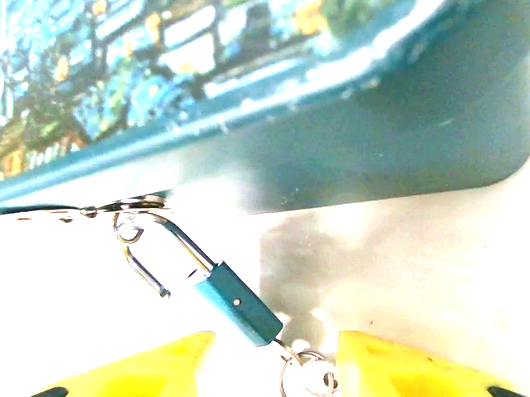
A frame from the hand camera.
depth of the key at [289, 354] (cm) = 10
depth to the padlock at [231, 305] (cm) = 9
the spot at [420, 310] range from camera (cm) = 9
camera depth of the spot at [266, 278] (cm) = 12
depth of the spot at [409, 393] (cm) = 7
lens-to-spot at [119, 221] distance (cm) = 9
